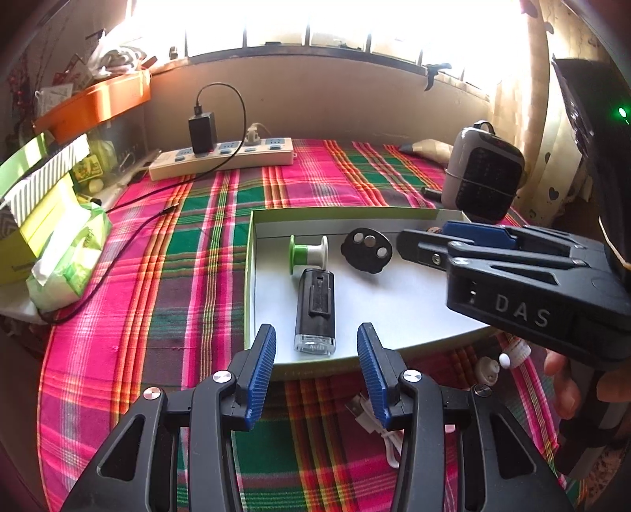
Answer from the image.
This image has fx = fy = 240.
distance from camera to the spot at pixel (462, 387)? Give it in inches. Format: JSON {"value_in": 5.8}
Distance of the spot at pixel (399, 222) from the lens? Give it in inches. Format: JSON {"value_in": 9.9}
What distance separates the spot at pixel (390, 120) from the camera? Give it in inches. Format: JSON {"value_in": 19.9}
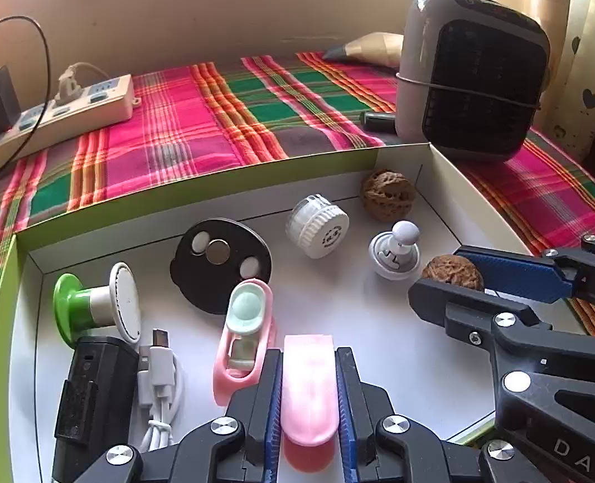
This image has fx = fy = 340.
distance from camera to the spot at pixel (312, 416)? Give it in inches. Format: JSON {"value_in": 3.7}
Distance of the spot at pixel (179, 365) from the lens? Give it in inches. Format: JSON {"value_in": 5.0}
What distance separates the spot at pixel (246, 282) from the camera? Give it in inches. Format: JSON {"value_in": 5.2}
